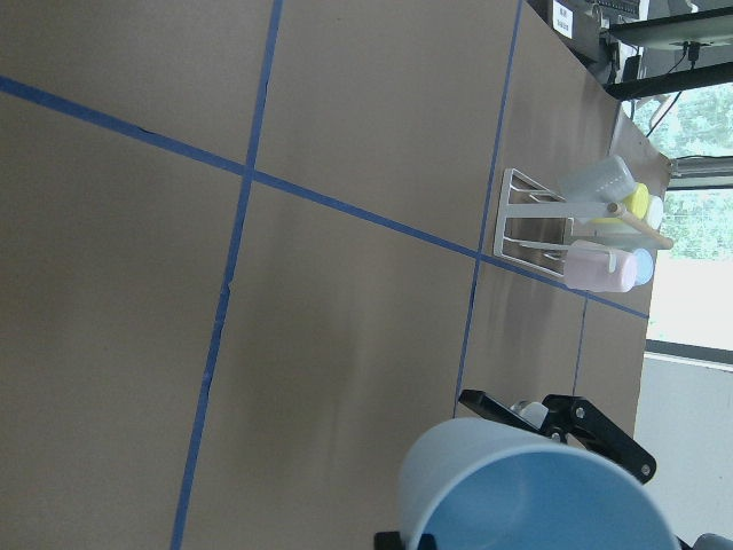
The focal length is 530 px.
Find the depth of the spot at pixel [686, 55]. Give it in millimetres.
The distance from the camera to the spot at pixel [686, 55] is 1130 millimetres.
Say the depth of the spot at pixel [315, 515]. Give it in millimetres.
From where the picture was taken, the spot at pixel [315, 515] is about 571 millimetres away.
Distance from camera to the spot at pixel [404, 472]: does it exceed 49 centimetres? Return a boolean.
false
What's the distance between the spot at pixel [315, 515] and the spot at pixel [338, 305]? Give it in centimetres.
Straight-line distance, the spot at pixel [315, 515] to the spot at pixel [338, 305]: 22.6 centimetres.
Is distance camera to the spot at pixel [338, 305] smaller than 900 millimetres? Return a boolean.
true
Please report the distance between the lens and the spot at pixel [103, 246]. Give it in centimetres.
Seen from the camera, the spot at pixel [103, 246] lies at a depth of 39.9 centimetres.
